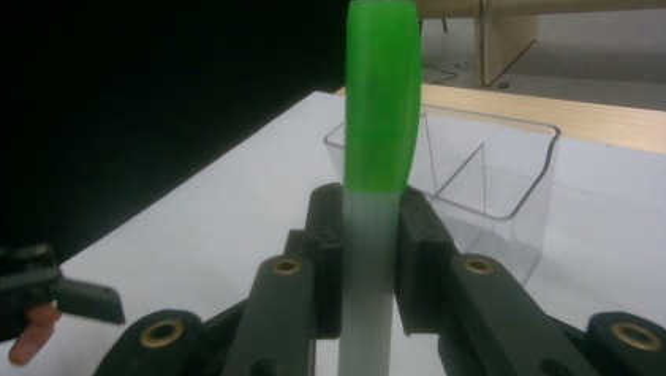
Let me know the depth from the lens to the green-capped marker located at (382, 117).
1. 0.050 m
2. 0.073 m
2
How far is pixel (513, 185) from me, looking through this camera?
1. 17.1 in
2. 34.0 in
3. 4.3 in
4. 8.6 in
4
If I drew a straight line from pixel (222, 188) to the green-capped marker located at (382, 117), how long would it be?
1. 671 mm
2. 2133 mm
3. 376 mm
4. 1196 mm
3
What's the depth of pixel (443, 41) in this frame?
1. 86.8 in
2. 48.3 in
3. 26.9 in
1
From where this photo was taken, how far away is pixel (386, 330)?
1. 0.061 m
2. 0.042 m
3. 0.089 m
3
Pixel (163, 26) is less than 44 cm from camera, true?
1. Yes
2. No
2
